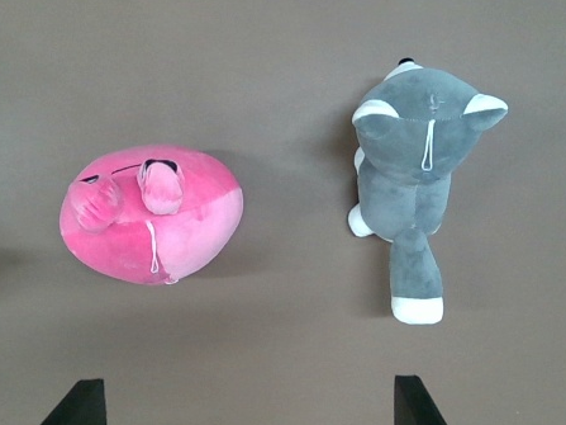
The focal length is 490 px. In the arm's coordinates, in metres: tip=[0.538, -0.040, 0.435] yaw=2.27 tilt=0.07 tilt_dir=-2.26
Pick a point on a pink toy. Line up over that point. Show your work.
Pink toy: pixel (148, 212)
Spot straight below the gripper: (275, 239)
Offset right in the picture ≈ -0.112 m
Offset up in the picture ≈ 0.044 m
Picture right, in the arm's axes = (cos(yaw), sin(yaw)) = (cos(2.27), sin(2.27)) = (-0.644, 0.765)
Picture up, in the arm's axes = (-sin(yaw), cos(yaw)) = (-0.765, -0.644)
Move = offset right * picture right + offset up * picture up = -0.112 * (-0.644, 0.765) + 0.044 * (-0.765, -0.644) = (0.038, -0.114) m
New position = tip + move = (0.538, -0.040) + (0.038, -0.114) = (0.576, -0.154) m
Distance to move = sqrt(0.038^2 + (-0.114)^2) = 0.120 m
Lined up before moving (within 0.02 m)? 0.120 >= 0.02, so no
